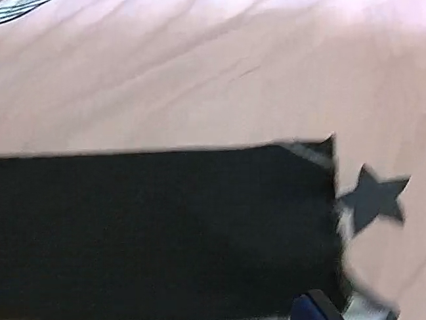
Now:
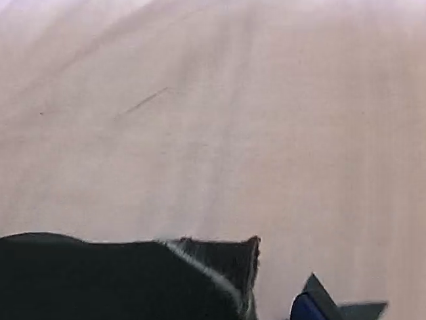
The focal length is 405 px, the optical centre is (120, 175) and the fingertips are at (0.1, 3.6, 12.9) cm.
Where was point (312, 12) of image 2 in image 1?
[350, 29]
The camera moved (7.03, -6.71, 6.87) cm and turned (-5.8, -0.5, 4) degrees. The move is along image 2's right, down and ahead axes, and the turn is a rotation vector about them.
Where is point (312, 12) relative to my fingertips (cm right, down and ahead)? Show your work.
Match in image 1: (350, 29)
Lens distortion: too large to triangulate
Estimated depth ≈ 17.2 cm
Right of the camera ≈ 9.5 cm
Down from the camera ≈ -8.0 cm
From the fingertips = (right, down, depth) - fingertips = (9.5, -8.0, 17.2) - (0.1, 3.6, 12.9) = (9.4, -11.6, 4.3) cm
If I closed now, would that point be between the fingertips? no
